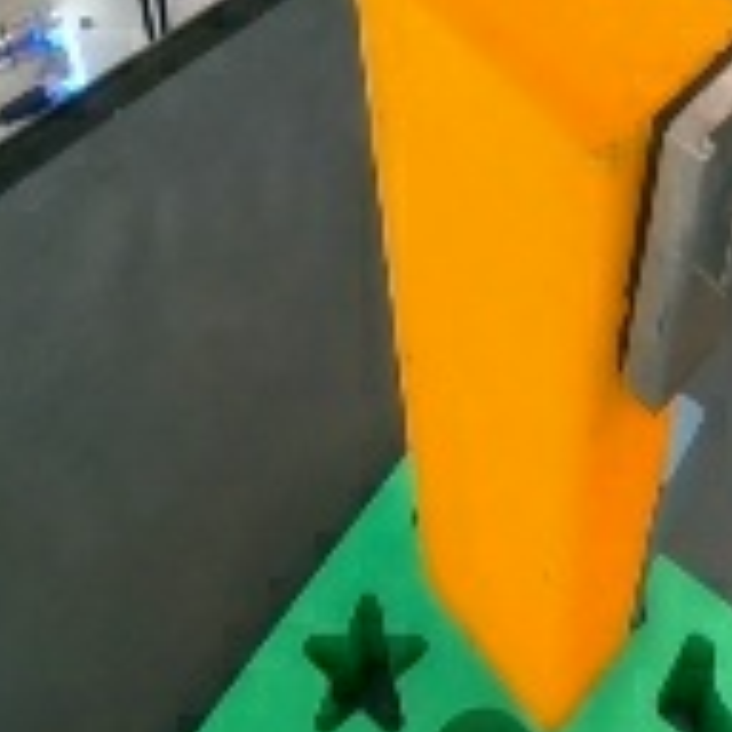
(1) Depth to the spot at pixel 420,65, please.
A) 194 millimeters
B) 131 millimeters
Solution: B
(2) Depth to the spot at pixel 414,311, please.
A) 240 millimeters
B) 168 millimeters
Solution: B
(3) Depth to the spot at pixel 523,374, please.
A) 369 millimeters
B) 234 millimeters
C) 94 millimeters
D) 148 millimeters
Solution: D
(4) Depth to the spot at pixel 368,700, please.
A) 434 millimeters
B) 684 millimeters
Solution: A
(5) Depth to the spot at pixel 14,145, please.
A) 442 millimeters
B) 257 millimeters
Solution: A
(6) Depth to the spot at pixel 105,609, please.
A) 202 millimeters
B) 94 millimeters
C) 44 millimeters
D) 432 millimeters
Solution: D
